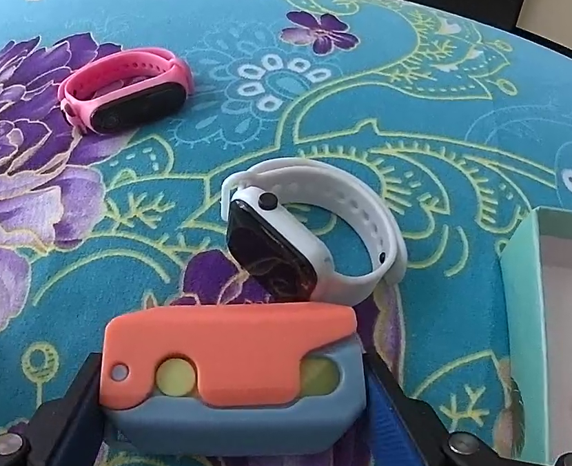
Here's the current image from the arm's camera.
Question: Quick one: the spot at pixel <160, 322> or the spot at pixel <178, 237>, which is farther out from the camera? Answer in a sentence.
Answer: Depth comparison of the spot at pixel <178, 237> and the spot at pixel <160, 322>: the farther is the spot at pixel <178, 237>.

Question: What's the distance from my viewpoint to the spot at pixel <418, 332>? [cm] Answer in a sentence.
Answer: Seen from the camera, the spot at pixel <418, 332> lies at a depth of 13.5 centimetres.

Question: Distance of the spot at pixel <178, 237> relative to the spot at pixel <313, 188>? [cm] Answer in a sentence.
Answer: The Euclidean distance from the spot at pixel <313, 188> to the spot at pixel <178, 237> measures 5.1 centimetres.

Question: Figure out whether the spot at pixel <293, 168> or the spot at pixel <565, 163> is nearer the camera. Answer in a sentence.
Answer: Of the spot at pixel <565, 163> and the spot at pixel <293, 168>, the lower depth value goes to the spot at pixel <293, 168>.

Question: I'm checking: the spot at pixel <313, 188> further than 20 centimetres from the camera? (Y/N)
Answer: N

